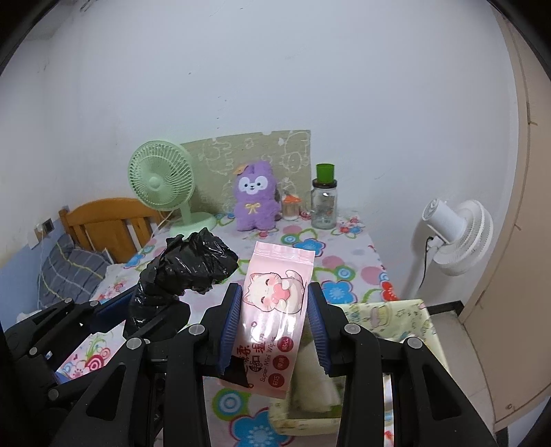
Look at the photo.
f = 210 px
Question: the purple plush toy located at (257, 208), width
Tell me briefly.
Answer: I'd estimate 0.122 meters.

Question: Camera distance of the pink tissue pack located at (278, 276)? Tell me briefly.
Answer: Estimated at 0.122 meters.

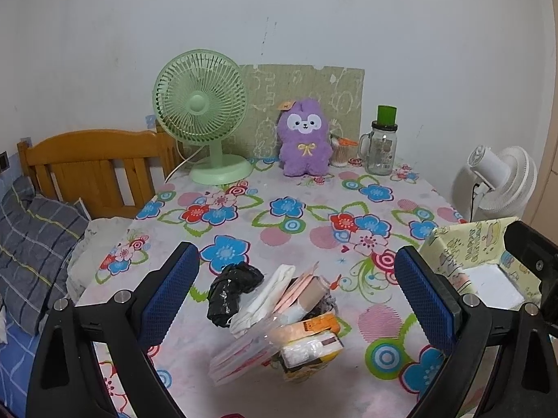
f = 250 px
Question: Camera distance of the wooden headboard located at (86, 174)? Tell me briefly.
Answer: Estimated at 0.709 meters.

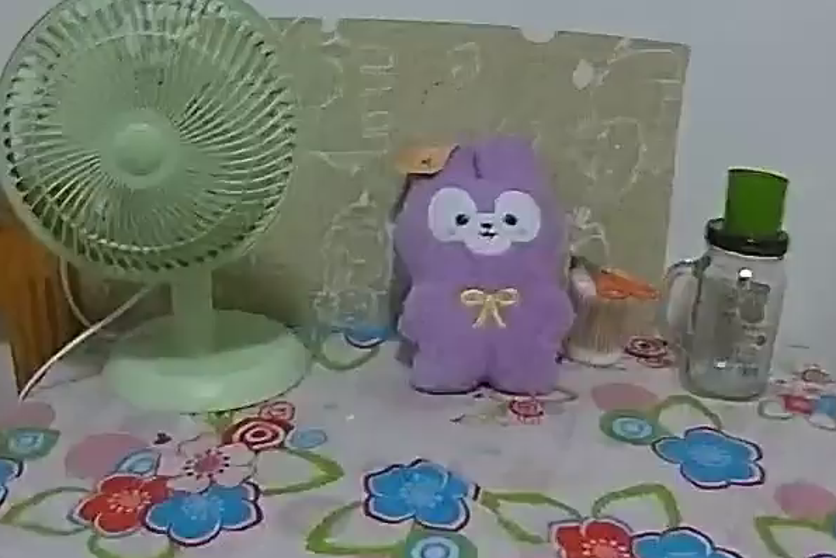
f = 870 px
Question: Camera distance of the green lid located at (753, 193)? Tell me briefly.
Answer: Estimated at 0.645 meters.

